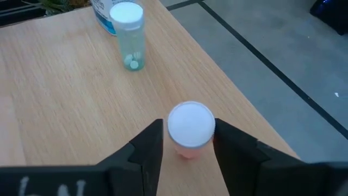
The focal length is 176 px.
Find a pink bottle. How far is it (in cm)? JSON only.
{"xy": [190, 133], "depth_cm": 9.1}
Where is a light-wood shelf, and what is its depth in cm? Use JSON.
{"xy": [66, 98], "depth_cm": 16.2}
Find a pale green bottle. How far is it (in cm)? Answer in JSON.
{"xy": [131, 40], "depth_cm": 14.7}
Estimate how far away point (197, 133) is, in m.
0.09
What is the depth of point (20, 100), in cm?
15.8
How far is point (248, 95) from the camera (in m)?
1.41
